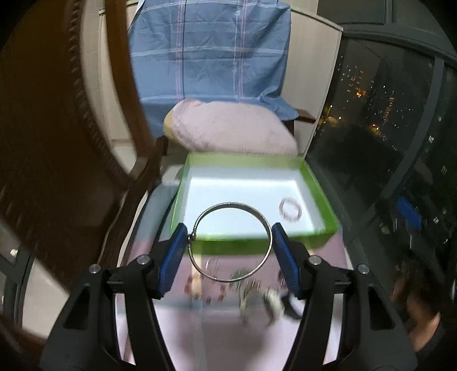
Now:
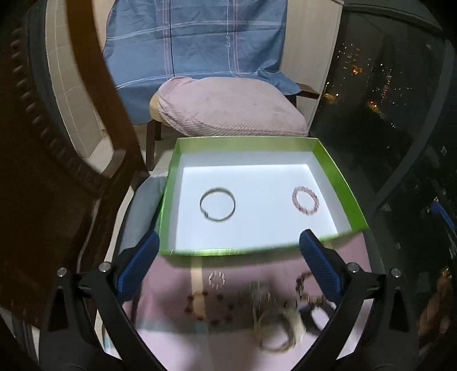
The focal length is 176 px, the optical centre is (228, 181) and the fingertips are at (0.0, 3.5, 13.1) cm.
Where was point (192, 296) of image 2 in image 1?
[192, 277]
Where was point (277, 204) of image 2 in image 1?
[266, 211]
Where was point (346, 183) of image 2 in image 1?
[323, 194]
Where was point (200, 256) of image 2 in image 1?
[201, 242]
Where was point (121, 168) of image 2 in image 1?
[143, 173]
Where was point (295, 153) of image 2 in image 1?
[285, 170]
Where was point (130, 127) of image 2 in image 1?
[152, 142]
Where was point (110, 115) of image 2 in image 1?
[138, 127]
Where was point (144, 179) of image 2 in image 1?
[156, 186]
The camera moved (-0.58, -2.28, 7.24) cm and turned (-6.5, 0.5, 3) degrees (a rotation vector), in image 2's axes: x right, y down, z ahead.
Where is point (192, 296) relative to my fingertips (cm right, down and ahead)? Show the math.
Match in image 1: (192, 277)
Lens distortion: too large to triangulate
Depth ≈ 19.2 cm
Right of the camera ≈ -4.7 cm
Down from the camera ≈ 15.1 cm
Offset = (right, down, depth) - fingertips = (-4.7, 15.1, 19.2) - (0.0, 3.5, 13.1) = (-4.7, 11.6, 6.1) cm
Between the fingers? no
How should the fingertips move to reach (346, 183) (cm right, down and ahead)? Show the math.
Match in image 1: (323, 194)
Lens distortion: too large to triangulate
Depth ≈ 23.7 cm
Right of the camera ≈ 18.9 cm
Down from the camera ≈ 0.2 cm
Offset = (right, down, depth) - fingertips = (18.9, 0.2, 23.7) - (0.0, 3.5, 13.1) = (18.9, -3.3, 10.6) cm
Between the fingers? no
